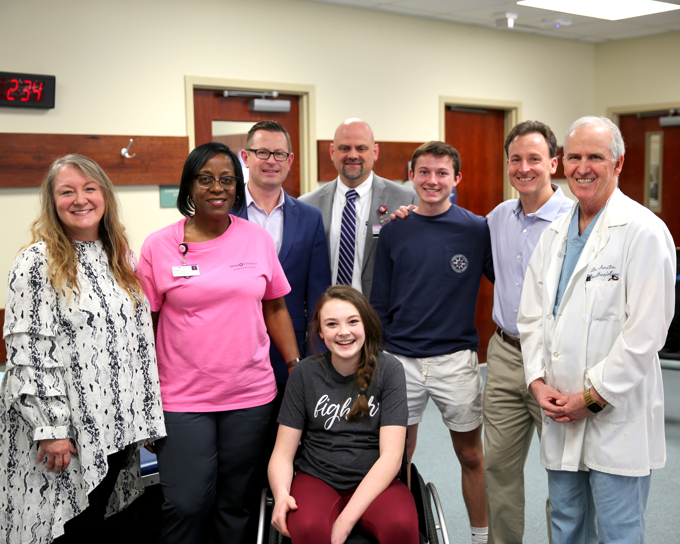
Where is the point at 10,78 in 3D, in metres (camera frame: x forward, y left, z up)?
(3.44, 1.87, 1.10)

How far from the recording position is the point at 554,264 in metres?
1.96

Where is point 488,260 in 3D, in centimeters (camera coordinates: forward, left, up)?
(248, -61, 5)

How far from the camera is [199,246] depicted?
1.99 metres

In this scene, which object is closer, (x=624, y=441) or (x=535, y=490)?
(x=624, y=441)

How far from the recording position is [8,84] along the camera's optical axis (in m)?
3.44

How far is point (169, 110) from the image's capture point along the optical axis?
400 cm

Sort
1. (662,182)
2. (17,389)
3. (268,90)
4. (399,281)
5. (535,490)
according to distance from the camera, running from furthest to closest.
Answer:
(662,182) → (268,90) → (535,490) → (399,281) → (17,389)

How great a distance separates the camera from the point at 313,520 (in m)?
1.73

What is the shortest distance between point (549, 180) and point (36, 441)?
196 centimetres

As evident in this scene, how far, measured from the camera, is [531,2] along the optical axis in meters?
4.58

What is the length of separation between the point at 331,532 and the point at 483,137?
4623mm

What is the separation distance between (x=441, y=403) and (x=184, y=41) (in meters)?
2.93

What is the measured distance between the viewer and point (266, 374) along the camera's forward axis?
2.06 meters

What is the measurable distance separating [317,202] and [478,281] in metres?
0.91

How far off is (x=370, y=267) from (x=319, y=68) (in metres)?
2.37

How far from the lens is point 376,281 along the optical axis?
8.32 feet

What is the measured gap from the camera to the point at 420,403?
247 centimetres

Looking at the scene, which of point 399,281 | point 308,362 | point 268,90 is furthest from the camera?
point 268,90

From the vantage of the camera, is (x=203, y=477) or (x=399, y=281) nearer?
(x=203, y=477)

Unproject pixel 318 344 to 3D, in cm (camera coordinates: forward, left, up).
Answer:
(234, 8, -28)

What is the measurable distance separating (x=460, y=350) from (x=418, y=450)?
5.06 ft

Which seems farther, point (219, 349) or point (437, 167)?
point (437, 167)
